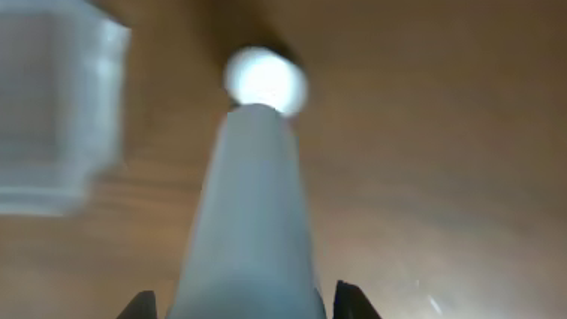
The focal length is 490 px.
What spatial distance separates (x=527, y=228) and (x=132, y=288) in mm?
291

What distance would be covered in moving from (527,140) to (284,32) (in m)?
0.18

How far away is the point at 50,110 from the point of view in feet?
1.11

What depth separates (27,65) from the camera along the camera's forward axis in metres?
0.33

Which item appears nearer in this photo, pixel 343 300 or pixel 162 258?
pixel 343 300

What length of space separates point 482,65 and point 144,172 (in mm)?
248

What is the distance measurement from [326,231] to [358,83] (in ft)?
0.36

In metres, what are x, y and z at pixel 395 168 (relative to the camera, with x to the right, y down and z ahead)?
(0.078, 0.006, 0.356)

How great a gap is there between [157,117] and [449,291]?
0.25 meters

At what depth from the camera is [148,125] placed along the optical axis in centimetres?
34.3

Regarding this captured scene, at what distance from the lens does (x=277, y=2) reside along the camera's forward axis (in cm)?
33.3

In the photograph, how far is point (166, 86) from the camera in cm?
33.9

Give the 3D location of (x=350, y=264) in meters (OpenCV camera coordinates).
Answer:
(0.048, 0.076, 0.367)

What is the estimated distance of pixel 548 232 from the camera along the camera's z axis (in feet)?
1.21

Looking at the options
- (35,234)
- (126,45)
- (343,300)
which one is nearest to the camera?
(343,300)

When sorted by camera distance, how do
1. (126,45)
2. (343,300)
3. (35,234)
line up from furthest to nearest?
(35,234) > (126,45) > (343,300)

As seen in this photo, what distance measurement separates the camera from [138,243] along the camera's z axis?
35.8cm

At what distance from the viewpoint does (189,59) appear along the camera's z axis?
337mm

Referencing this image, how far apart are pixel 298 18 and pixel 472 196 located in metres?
0.17

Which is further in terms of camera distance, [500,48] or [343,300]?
[500,48]

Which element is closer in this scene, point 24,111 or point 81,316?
point 24,111

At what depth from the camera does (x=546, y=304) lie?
37.7 centimetres

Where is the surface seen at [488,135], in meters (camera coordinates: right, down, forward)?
(0.140, -0.017, 0.355)
